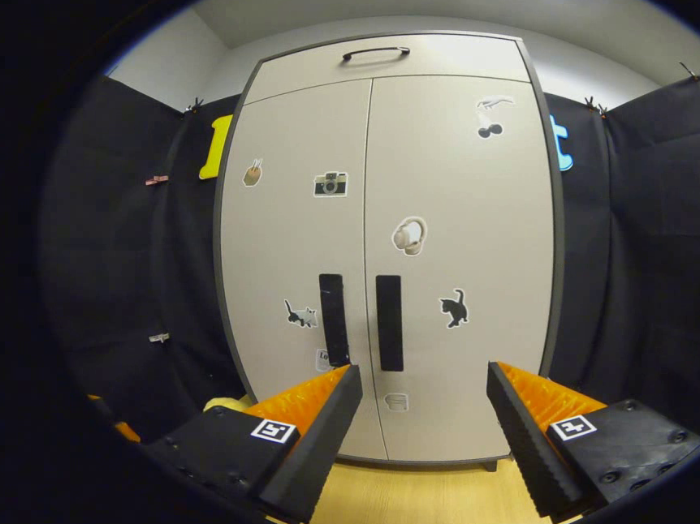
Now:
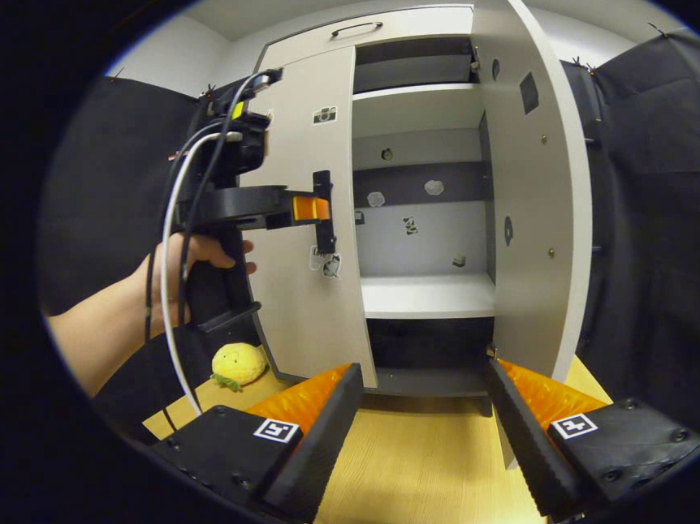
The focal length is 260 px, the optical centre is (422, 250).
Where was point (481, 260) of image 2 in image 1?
hidden
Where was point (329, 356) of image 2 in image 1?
hidden
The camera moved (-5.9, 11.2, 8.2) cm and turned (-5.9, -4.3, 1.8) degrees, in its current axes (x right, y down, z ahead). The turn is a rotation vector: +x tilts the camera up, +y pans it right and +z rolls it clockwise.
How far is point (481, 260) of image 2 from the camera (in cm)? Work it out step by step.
Match in image 1: hidden, so can't triangulate
Depth ≈ 69.1 cm
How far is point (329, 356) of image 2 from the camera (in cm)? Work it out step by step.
Match in image 1: hidden, so can't triangulate
Depth ≈ 43.1 cm
